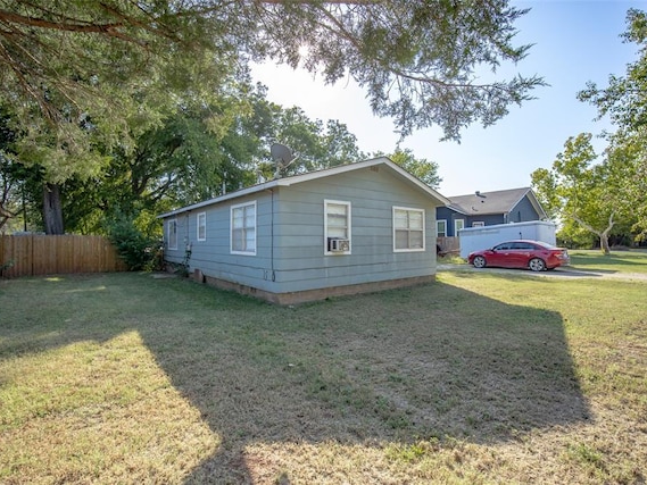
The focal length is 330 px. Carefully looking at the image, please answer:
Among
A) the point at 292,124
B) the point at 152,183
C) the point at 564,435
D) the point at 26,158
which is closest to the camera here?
the point at 564,435

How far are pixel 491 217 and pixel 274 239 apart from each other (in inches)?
776

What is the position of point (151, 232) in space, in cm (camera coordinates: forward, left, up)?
(2195, 1142, 68)

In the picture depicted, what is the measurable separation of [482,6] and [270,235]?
523 centimetres

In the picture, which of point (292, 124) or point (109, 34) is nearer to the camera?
point (109, 34)

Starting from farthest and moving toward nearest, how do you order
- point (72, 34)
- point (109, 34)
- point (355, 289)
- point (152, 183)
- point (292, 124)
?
point (292, 124) > point (152, 183) > point (355, 289) > point (72, 34) > point (109, 34)

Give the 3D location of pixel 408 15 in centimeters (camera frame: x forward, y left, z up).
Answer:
(340, -87, 232)

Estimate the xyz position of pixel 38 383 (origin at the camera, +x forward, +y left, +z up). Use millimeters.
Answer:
(3260, 2829, -1397)

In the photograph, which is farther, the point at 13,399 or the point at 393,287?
the point at 393,287

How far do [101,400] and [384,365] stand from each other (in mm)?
2850

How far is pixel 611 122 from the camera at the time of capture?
7.23 metres

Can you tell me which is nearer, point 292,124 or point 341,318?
point 341,318

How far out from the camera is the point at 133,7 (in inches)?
149

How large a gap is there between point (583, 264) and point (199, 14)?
62.0 feet

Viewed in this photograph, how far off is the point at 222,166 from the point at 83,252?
8.89 m

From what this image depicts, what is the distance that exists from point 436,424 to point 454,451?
34 cm

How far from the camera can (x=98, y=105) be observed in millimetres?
5241

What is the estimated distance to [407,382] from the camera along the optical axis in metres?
3.40

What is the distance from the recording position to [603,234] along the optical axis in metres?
23.3

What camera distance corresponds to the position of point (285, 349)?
436 centimetres

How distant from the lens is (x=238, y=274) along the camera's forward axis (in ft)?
27.9

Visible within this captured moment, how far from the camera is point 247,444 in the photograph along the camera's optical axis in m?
2.35

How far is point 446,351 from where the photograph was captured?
432 centimetres
